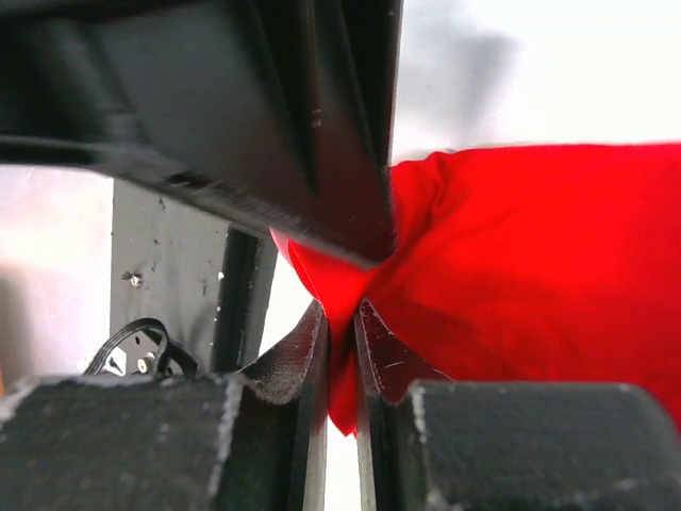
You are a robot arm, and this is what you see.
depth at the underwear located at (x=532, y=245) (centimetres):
12
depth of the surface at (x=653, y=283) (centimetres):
11
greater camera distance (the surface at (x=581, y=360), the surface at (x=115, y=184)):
surface at (x=115, y=184)
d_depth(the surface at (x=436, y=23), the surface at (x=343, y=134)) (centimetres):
5
